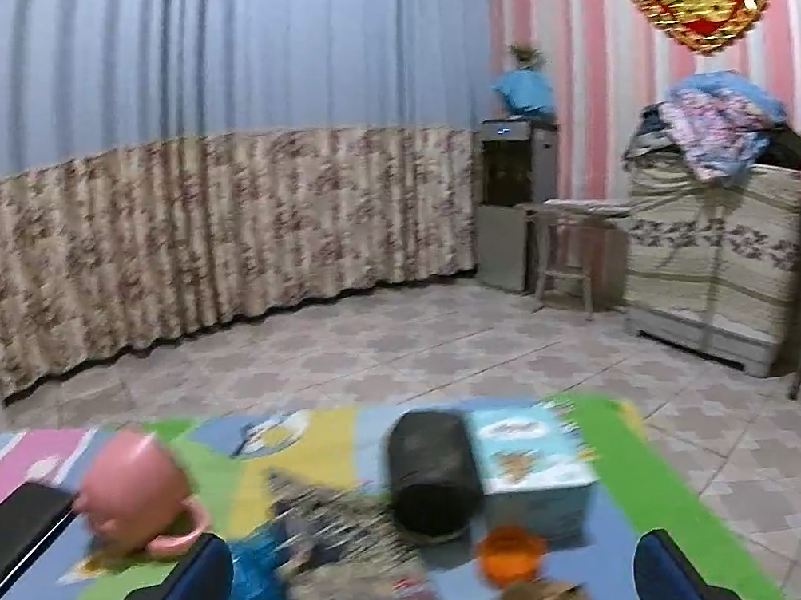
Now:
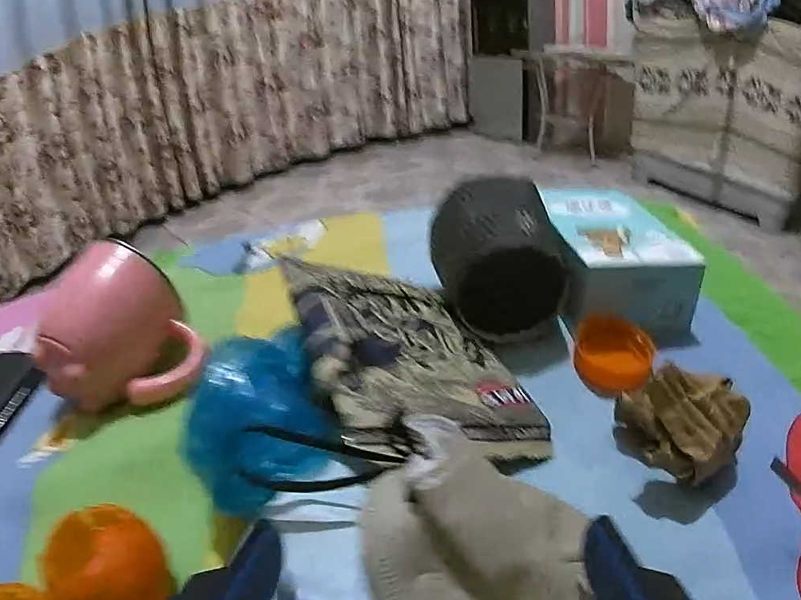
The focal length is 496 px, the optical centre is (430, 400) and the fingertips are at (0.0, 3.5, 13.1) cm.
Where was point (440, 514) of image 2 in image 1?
out of view
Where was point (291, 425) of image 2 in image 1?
out of view
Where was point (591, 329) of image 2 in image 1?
[496, 535]
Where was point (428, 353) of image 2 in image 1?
[363, 555]
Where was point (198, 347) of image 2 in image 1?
[202, 521]
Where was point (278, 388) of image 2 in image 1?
[257, 577]
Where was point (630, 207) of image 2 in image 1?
[551, 425]
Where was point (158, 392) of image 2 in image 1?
[170, 550]
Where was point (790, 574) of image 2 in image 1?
out of view
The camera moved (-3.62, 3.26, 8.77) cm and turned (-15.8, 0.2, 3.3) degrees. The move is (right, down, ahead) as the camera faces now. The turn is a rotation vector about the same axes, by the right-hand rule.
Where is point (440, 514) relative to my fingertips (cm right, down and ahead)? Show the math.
Match in image 1: out of view, so can't triangulate
Depth by eye ≈ 11.7 cm
Right of the camera = (x − centre x) × depth / focal length = (440 − 430) × 11.7 / 496 = 0.2 cm
Down from the camera = (y − centre y) × depth / focal length = (514 − 400) × 11.7 / 496 = 2.7 cm
Offset = (right, down, depth) − fingertips = (0.2, 2.7, 11.7) − (0.0, 3.5, 13.1) = (0.2, -0.8, -1.4) cm
Between the fingers? maybe
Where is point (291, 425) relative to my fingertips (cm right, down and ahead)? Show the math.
Match in image 1: out of view, so can't triangulate
Depth by eye ≈ 14.0 cm
Right of the camera = (x − centre x) × depth / focal length = (291 − 430) × 14.0 / 496 = -3.9 cm
Down from the camera = (y − centre y) × depth / focal length = (425 − 400) × 14.0 / 496 = 0.7 cm
Offset = (right, down, depth) − fingertips = (-3.9, 0.7, 14.0) − (0.0, 3.5, 13.1) = (-3.9, -2.8, 0.9) cm
Between the fingers? no
